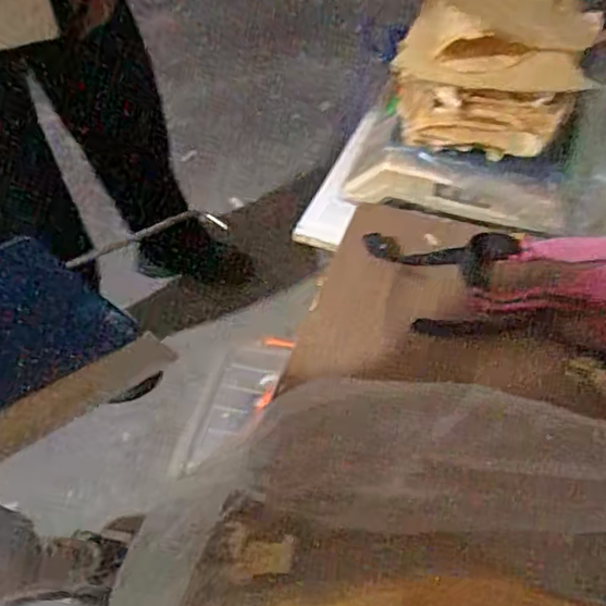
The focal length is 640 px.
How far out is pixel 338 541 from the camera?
58.8cm

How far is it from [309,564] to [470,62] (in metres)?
0.576

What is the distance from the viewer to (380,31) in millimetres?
1136

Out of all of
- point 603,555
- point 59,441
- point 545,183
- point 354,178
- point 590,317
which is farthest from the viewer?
point 59,441

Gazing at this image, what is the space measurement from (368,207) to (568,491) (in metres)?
0.462

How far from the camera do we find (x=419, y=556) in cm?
56.7

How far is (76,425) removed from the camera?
1.192m

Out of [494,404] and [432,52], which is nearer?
[494,404]

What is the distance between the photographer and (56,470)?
114.5 cm

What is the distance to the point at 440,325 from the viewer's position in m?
0.754

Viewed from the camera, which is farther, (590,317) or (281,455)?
(590,317)

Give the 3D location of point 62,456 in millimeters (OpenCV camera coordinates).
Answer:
(-403, 263, 1161)

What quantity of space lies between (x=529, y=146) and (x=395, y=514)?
0.471 m

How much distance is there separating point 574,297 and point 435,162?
0.249 metres

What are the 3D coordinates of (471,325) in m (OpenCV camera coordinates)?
(0.201, 0.027, 0.745)

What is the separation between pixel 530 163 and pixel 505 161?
0.031m

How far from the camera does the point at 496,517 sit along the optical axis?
55.9 cm

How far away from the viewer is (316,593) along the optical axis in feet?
1.871

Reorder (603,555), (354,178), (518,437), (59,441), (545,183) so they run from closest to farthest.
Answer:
(603,555) < (518,437) < (545,183) < (354,178) < (59,441)

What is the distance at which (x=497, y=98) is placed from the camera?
29.53 inches

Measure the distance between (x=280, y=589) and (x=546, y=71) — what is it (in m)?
0.628

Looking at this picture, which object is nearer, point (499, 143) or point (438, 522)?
point (438, 522)

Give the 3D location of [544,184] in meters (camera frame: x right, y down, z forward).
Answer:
(0.302, -0.148, 0.773)
